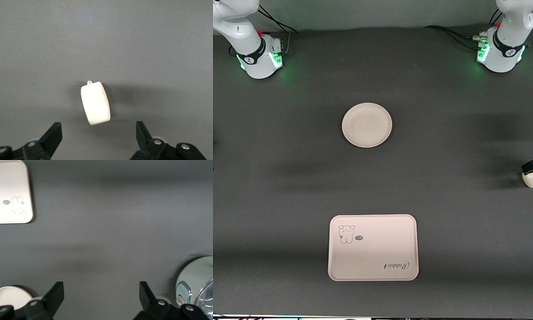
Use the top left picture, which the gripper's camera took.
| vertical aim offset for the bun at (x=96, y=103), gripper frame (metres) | 0.029 up |
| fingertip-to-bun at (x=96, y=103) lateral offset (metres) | 0.006 to the left |
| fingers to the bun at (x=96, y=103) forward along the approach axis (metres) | 0.024 |
